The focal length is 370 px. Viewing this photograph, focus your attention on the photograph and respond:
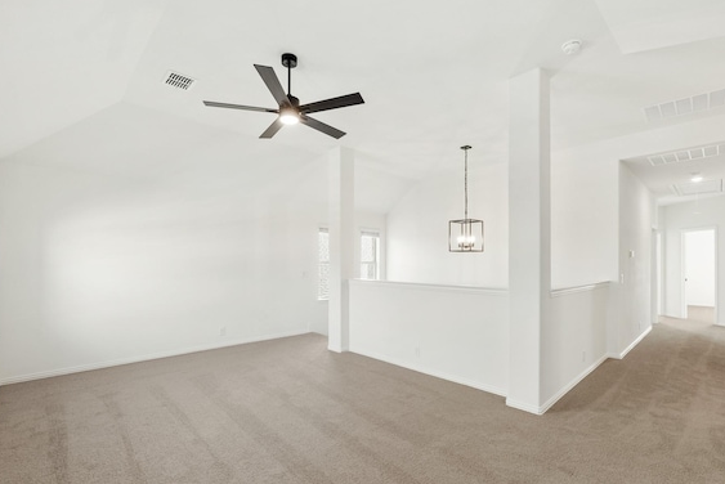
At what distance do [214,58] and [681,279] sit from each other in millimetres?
10027

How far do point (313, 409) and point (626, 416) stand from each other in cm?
274

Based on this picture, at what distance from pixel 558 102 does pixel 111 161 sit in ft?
17.3

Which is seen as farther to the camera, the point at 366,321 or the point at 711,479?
the point at 366,321

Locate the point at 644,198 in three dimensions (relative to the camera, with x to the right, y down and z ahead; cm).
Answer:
(490, -75, 644)

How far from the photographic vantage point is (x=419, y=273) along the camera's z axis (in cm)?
774

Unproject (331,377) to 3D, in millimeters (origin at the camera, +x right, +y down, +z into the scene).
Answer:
(-357, 1571, 4267)

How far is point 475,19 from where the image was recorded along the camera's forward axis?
8.62 ft

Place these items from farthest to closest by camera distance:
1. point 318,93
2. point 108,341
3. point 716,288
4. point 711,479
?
point 716,288
point 108,341
point 318,93
point 711,479

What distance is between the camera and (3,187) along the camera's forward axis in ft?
13.7

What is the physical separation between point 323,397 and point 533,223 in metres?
2.61

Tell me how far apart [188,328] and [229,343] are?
680mm

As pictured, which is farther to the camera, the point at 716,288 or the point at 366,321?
the point at 716,288

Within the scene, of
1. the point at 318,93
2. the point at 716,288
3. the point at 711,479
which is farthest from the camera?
the point at 716,288

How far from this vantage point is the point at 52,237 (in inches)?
175

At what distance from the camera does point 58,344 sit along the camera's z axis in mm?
4471

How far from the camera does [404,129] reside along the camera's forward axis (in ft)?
15.8

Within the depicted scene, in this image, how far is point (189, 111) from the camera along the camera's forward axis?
4084 mm

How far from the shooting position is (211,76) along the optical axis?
3377 millimetres

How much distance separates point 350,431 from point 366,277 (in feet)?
18.0

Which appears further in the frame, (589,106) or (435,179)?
(435,179)

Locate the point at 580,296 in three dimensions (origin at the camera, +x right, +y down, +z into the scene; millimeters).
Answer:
(2442, 615, 4155)

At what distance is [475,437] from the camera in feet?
9.37
